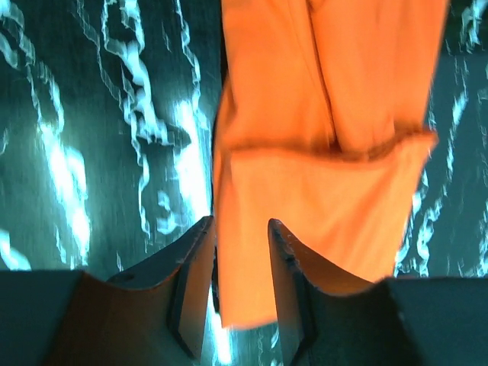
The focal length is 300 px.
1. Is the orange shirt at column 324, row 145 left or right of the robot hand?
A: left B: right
B: right
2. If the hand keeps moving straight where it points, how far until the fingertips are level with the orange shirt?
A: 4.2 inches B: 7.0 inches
A: 4.2 inches
